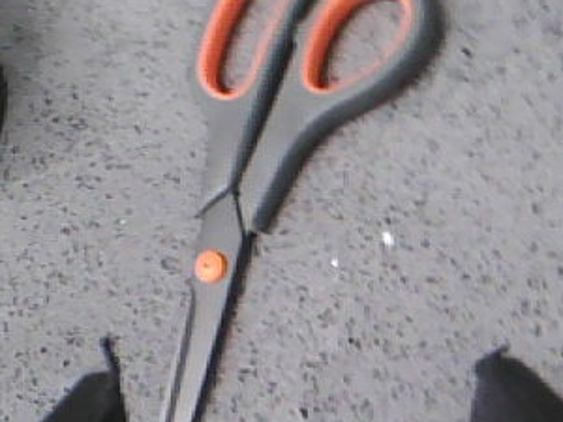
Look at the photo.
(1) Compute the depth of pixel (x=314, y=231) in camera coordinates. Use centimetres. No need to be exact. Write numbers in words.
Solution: Twenty-eight centimetres
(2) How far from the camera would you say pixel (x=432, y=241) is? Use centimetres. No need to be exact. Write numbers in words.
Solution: Twenty-six centimetres
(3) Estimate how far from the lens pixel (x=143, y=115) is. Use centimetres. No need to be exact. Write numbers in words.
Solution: Thirty-two centimetres
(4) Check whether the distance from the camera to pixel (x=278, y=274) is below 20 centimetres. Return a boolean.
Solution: False
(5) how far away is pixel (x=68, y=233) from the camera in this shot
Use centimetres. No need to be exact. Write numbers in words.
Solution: Thirty-two centimetres
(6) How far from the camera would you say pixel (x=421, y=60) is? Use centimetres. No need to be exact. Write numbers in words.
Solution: Twenty-eight centimetres
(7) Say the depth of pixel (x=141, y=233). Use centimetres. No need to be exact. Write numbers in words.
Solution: Thirty centimetres
